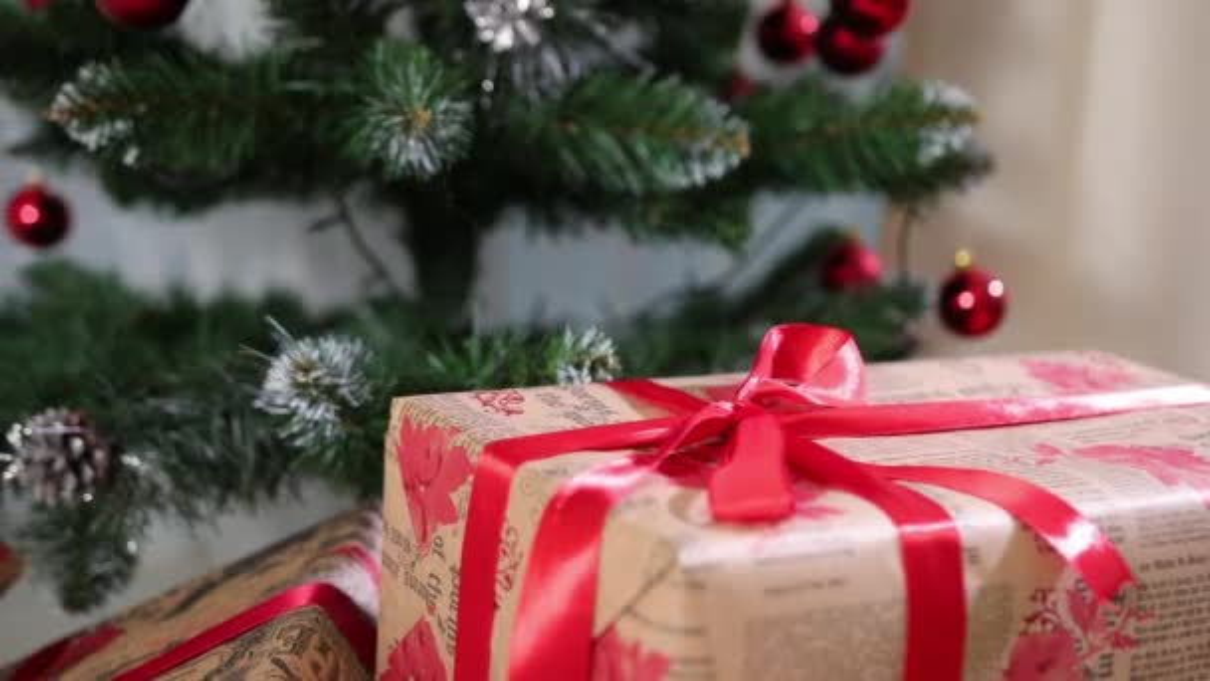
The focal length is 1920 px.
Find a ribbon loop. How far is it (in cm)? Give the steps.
Position in the image: (808, 365)
Endpoints: (753, 363), (864, 369)
Apparent span = √((864 − 753)² + (369 − 363)²) = 111 px
Actual span ≈ 5.5 cm
Distance from the camera = focal length × actual span ÷ apparent span = 1920 × 5.5 ÷ 111 = 95.1 cm
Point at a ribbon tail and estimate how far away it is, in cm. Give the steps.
Position in the image: (1037, 518)
Endpoints: (880, 466), (1133, 576)
Apparent span = √((1133 − 880)² + (576 − 466)²) = 276 px
Actual span ≈ 11.9 cm
Distance from the camera = focal length × actual span ÷ apparent span = 1920 × 11.9 ÷ 276 = 82.8 cm
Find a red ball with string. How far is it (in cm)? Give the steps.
Position in the image: (972, 299)
Endpoints: (964, 251), (978, 335)
Apparent span = √((978 − 964)² + (335 − 251)²) = 85 px
Actual span ≈ 5.6 cm
Distance from the camera = focal length × actual span ÷ apparent span = 1920 × 5.6 ÷ 85 = 126.5 cm
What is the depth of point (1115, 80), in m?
1.332
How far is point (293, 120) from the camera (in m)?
1.119
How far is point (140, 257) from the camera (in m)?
1.454
